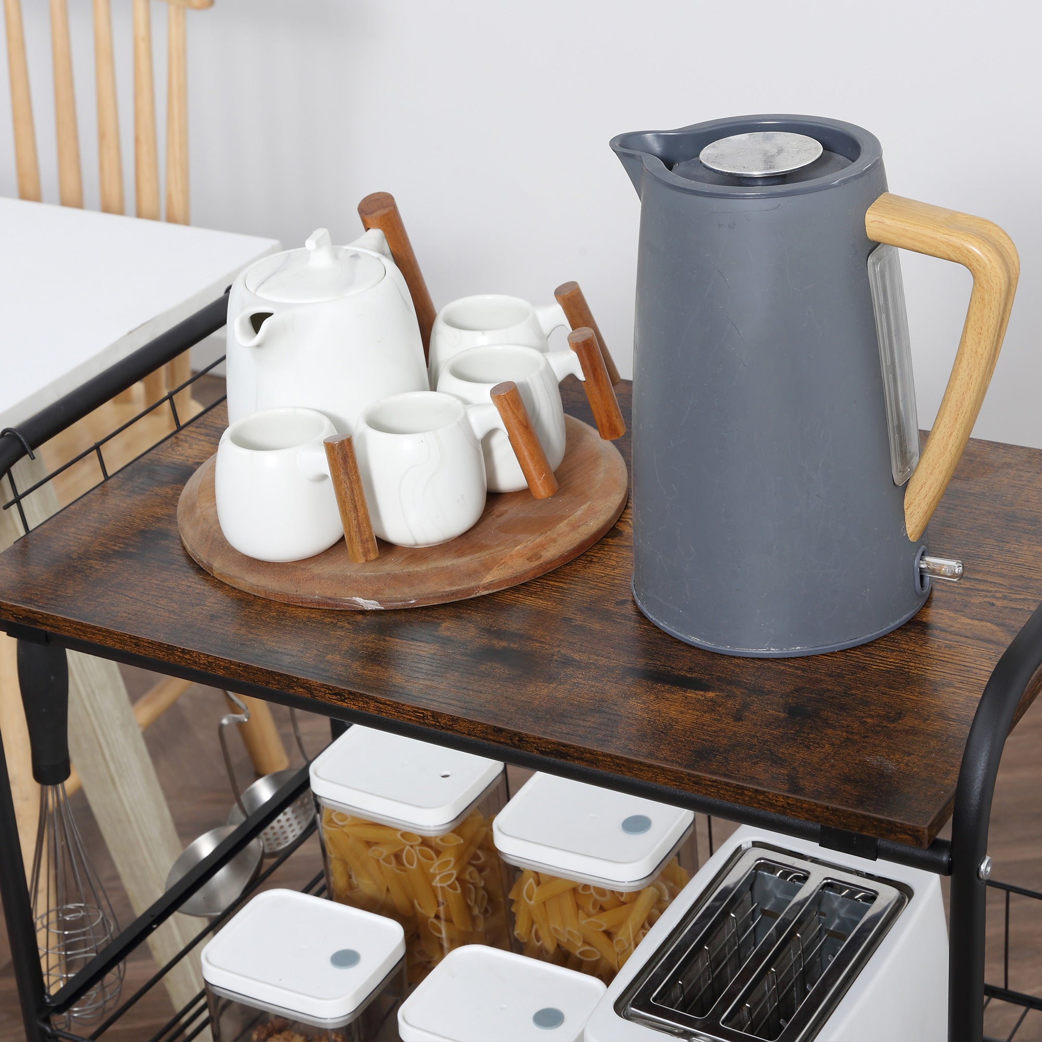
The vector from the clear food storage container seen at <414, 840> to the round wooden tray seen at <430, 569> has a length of 217 millimeters.
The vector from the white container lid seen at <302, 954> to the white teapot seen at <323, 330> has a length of 322 millimeters.
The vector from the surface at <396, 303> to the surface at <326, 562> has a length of 127 millimeters.
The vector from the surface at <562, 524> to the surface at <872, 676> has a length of 176 millimeters.
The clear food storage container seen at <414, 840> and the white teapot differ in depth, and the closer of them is the white teapot.
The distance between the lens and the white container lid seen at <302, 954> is 1076 millimeters.
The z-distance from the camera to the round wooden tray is 977 millimeters.
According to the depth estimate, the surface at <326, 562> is 989 millimeters from the camera.
